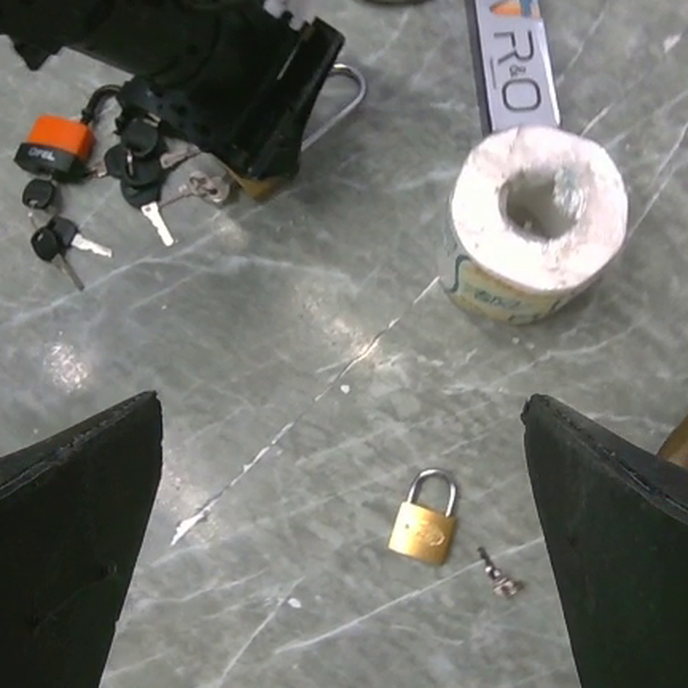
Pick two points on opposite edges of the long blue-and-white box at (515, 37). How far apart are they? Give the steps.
Physical size ≈ 5.1 cm
Endpoints: (471, 44), (545, 33)
Apparent size = √((545 − 471)² + (44 − 33)²) = 75 px
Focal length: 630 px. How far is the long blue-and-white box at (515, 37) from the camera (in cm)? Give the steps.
Distance from the camera = focal length × physical size / apparent size = 630 × 5.1 / 75 = 42.8 cm
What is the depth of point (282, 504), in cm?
41.6
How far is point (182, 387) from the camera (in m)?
0.435
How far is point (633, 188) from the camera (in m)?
0.448
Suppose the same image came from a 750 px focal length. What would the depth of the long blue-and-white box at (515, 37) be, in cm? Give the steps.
Distance from the camera = focal length × physical size / apparent size = 750 × 5.1 / 75 = 51.0 cm
